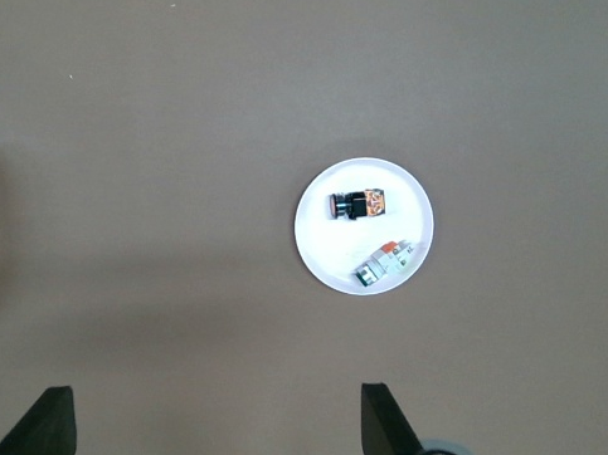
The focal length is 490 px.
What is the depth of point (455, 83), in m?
0.646
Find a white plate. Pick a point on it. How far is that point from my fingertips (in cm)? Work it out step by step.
Where the fingertips would meet: at (217, 394), depth: about 16.4 cm
White plate: at (331, 245), depth: about 66.4 cm
Ahead = object depth - fingertip depth = 66.4 - 16.4 = 50.0 cm
Right of the fingertips: about 12.2 cm
Down from the fingertips: about -2.1 cm
Total distance = sqrt(ahead^2 + right^2 + down^2) = sqrt(50.0^2 + 12.2^2 + (-2.1)^2) = 51.5 cm
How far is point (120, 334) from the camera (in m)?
0.685
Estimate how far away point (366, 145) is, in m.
0.656
